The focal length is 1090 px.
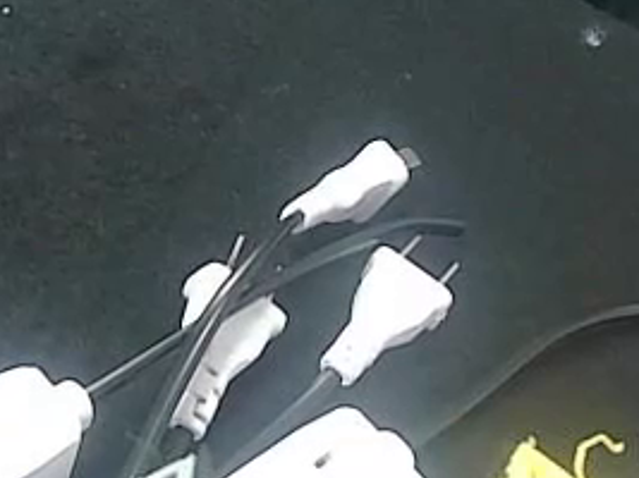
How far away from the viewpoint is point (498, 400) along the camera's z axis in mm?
272

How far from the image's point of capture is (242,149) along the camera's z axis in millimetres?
300

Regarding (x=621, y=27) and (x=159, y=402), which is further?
(x=621, y=27)

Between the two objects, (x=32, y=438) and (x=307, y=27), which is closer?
(x=32, y=438)

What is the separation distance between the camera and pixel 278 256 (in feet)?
0.887

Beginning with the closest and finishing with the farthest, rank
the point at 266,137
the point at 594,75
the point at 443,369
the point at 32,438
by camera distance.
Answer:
the point at 32,438 → the point at 443,369 → the point at 266,137 → the point at 594,75

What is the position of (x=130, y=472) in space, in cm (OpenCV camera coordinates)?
(-3.8, 4.8, 21.9)

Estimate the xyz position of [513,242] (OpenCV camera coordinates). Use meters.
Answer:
(0.056, 0.001, 0.314)

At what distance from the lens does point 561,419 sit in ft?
0.904

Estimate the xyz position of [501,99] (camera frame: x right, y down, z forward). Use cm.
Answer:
(6.0, -4.6, 36.0)

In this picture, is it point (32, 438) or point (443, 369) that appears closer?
point (32, 438)

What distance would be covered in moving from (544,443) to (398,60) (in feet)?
0.462

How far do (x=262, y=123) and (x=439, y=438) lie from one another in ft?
0.349

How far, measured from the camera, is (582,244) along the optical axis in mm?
324

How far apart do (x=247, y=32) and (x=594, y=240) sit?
4.84 inches

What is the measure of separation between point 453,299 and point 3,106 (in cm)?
12.7

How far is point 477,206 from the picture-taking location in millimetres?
319

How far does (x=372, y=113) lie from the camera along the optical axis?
33.1 centimetres

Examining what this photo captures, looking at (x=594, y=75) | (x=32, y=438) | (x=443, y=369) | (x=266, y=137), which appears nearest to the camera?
(x=32, y=438)

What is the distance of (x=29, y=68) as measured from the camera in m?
0.294

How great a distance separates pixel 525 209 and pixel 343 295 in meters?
0.078

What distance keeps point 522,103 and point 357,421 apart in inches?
6.61

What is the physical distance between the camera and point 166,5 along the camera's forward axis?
331mm
